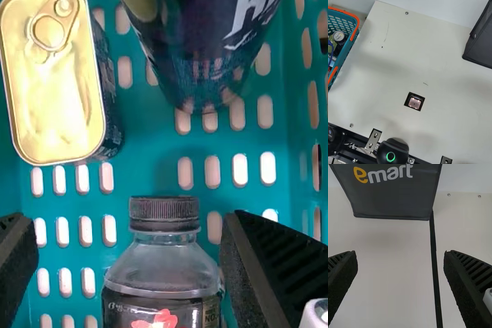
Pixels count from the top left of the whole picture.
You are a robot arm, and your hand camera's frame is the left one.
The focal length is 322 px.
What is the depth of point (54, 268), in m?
0.24
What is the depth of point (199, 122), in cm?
21.5
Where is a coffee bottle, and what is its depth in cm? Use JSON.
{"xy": [161, 288], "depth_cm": 15.3}
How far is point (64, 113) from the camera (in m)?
0.18
